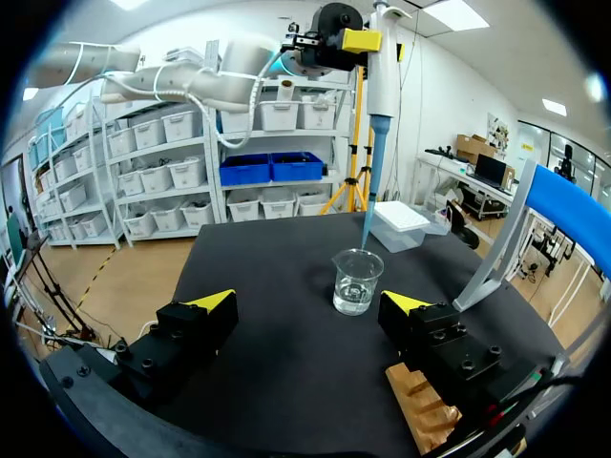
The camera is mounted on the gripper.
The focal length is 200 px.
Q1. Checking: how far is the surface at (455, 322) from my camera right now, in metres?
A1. 0.062

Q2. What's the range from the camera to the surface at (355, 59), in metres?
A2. 0.195

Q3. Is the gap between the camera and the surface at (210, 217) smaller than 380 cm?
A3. yes

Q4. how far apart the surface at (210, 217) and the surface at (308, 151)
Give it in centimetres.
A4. 122.2

